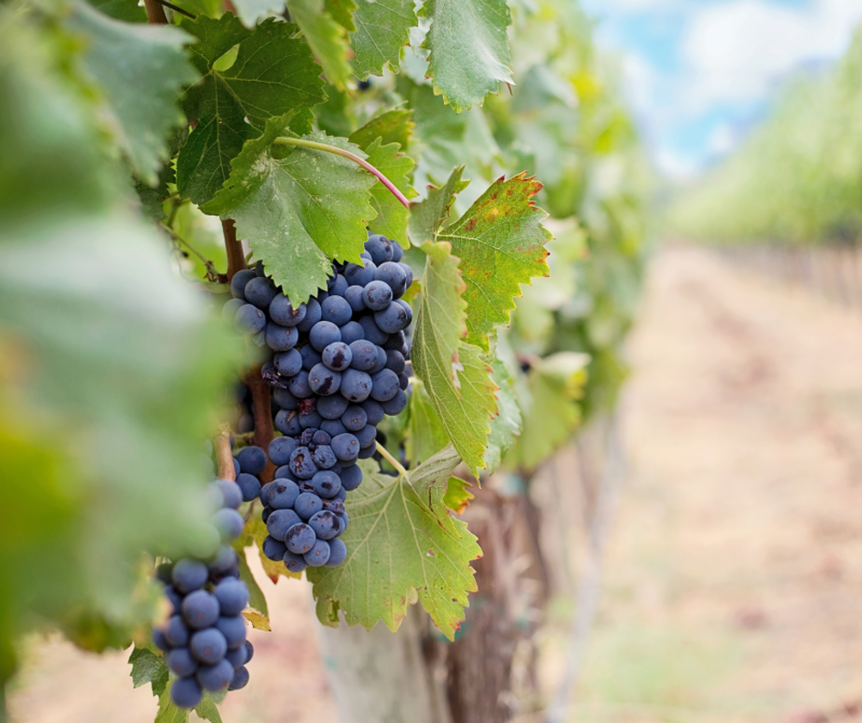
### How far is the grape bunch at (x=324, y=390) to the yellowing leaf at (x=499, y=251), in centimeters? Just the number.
11.3

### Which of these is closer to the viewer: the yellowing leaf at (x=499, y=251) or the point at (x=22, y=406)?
point at (x=22, y=406)

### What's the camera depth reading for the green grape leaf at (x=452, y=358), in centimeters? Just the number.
49.6

